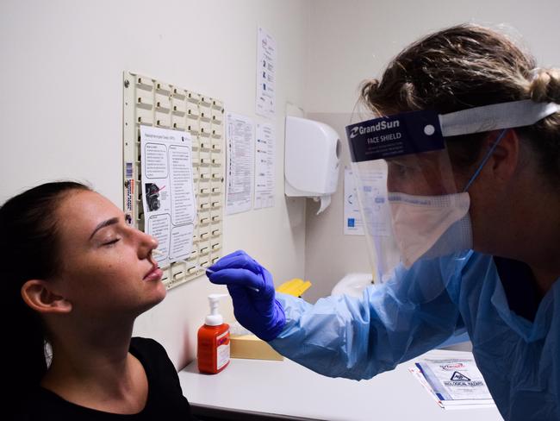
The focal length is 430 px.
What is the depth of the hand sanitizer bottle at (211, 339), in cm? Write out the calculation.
Edges: (213, 294), (213, 374)
Real size ≈ 26.0 cm
Apparent size = 374 - 294 = 80 px
Distance = focal length · real size / apparent size = 430 · 26.0 / 80 = 139.8 cm
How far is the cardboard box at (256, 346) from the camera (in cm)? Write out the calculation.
Edges: (230, 354), (282, 357)
Real size ≈ 18.4 cm
Apparent size = √((282 - 230)² + (357 - 354)²) = 52 px
Distance = focal length · real size / apparent size = 430 · 18.4 / 52 = 152.2 cm
